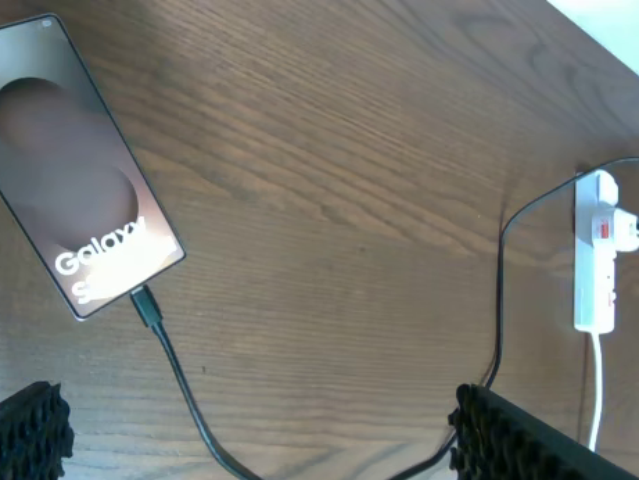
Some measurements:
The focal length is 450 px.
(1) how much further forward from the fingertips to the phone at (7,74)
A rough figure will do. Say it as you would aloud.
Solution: Seven inches
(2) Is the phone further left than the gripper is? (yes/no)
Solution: Yes
